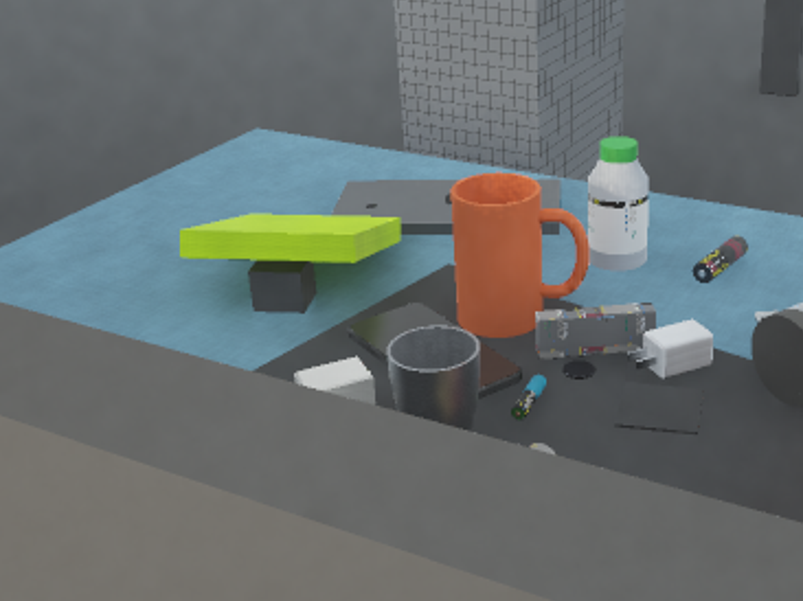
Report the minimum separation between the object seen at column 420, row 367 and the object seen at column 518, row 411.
3 cm
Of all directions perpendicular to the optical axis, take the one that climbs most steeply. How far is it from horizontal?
63°
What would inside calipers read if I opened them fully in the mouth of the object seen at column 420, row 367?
5 cm
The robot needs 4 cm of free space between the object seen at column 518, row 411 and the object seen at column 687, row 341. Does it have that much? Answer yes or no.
Yes
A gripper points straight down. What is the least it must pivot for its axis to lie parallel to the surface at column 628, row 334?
0°
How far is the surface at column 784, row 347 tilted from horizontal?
90°
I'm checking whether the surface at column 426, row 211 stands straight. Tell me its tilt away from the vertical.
89°
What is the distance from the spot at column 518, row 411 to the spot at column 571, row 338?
9 cm
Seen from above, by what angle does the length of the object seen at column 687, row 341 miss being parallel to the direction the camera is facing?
71°
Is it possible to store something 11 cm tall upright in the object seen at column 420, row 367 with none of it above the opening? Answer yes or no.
No
